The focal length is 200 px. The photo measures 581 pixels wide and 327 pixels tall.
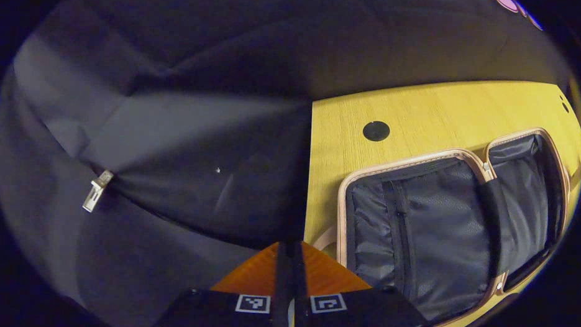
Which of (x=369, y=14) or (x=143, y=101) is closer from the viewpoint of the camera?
(x=369, y=14)

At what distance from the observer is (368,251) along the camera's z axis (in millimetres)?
206

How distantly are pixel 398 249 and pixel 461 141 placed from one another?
0.268m

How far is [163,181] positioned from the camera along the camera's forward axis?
13.99 inches

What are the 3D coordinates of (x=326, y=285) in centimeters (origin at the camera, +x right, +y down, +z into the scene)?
(1.6, 6.3, 7.4)

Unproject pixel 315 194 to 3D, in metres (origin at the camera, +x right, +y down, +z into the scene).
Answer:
(0.043, 0.061, 0.348)

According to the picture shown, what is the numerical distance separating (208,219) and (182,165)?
0.174 metres

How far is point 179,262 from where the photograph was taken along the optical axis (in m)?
0.362

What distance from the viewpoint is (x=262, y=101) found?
386 mm

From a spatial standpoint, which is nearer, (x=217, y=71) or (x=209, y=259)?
(x=217, y=71)

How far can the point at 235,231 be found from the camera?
0.512m

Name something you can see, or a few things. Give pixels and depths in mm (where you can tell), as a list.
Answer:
- suitcase (450, 225): 179 mm
- metal clip (99, 191)
- yellow wooden table (419, 114): 344 mm

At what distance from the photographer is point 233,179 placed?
18.97 inches

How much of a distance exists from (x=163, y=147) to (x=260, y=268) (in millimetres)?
340

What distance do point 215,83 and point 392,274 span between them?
1.365 ft

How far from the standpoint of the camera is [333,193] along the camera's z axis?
1.088 ft

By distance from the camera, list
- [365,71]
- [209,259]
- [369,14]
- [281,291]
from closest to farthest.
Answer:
[281,291]
[369,14]
[365,71]
[209,259]

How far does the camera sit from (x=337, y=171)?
0.350m
